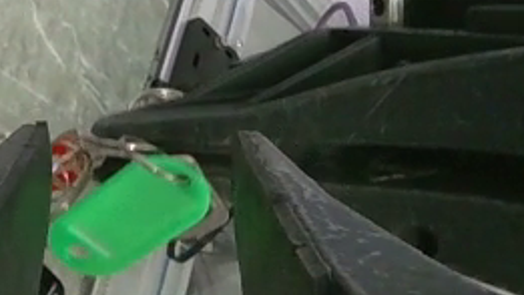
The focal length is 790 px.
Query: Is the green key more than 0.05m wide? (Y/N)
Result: N
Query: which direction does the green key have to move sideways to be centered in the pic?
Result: right
